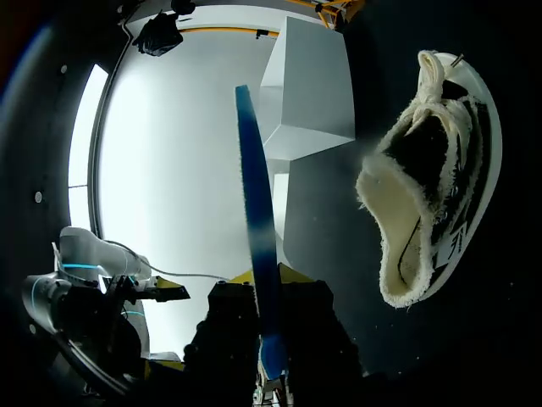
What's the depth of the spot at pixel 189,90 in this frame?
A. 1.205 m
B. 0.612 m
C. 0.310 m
A
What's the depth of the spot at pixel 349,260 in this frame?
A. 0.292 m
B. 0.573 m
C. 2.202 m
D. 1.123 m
A
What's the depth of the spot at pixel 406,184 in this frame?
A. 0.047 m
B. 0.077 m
B
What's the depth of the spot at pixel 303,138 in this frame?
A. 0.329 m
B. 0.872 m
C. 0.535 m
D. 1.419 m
A
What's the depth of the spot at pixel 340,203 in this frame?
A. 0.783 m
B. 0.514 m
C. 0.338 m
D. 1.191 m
C
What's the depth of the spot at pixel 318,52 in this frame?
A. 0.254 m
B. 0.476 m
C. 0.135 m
A
